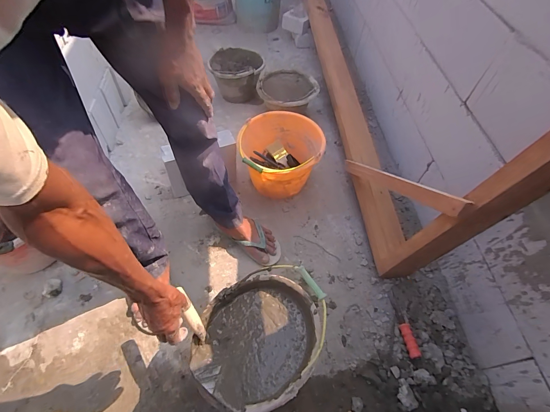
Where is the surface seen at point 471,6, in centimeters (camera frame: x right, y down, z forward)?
(53.3, -54.2, 83.3)

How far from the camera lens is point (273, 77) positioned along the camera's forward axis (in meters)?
1.304

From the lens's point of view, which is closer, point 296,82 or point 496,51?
point 496,51

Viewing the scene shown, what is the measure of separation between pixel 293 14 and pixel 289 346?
1.642 meters

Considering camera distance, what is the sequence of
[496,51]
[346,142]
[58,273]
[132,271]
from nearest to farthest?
[132,271], [496,51], [58,273], [346,142]

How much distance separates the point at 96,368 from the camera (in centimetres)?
79.6

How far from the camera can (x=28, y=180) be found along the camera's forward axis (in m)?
0.273

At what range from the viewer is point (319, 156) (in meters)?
0.989

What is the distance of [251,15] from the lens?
172.1cm

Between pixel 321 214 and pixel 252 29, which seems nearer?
pixel 321 214

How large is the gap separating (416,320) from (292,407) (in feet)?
1.391

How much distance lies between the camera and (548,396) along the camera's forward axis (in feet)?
2.060

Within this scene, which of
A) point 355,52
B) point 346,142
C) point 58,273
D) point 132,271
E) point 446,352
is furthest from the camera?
point 355,52

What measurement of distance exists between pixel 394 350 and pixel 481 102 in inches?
27.40

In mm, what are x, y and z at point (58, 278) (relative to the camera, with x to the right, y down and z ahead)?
(-641, 217, 910)

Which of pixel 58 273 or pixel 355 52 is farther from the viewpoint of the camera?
pixel 355 52

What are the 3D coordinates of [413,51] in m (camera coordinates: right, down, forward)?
(0.498, -0.558, 1.105)

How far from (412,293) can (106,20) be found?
100.3 centimetres

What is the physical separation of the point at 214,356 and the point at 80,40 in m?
1.122

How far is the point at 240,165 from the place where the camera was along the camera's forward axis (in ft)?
3.841

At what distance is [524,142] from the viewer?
0.676 m

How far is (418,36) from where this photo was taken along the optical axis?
42.16 inches

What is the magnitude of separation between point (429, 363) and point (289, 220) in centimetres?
57.8
